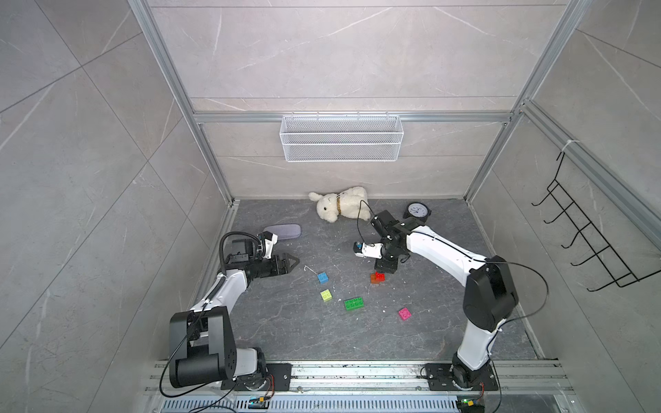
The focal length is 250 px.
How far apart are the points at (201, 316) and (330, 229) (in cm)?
70.1
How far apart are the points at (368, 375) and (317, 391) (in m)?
0.16
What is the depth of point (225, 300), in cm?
50.7
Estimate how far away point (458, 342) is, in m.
0.82
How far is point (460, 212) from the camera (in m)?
1.19
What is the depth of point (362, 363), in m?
0.79
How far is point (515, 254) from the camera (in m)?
0.97
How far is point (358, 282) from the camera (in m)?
0.95
